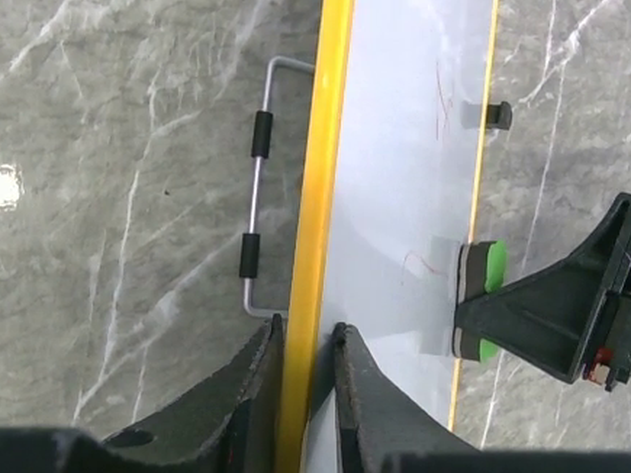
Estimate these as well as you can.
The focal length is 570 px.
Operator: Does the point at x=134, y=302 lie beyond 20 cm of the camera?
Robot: yes
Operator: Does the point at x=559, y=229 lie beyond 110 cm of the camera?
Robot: no
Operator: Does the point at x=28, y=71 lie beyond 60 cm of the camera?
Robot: no
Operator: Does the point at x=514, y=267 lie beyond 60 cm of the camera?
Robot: no
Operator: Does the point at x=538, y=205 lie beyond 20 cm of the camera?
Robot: yes
